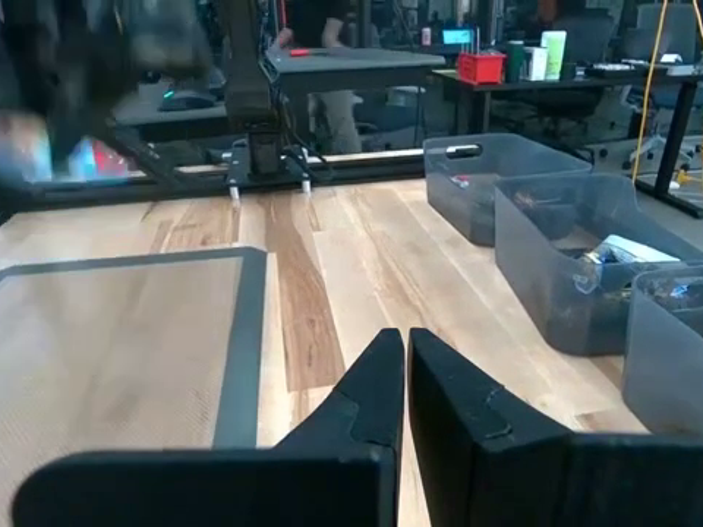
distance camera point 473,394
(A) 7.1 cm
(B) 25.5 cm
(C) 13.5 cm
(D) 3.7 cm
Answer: A
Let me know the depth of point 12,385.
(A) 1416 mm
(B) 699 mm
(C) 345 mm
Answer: C
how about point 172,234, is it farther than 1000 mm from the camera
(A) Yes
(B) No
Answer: B
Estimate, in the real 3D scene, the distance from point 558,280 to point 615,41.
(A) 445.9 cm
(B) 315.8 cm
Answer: B
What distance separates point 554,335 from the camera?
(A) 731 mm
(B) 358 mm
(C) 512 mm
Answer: B
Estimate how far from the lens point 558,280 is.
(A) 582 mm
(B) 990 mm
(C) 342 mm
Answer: C
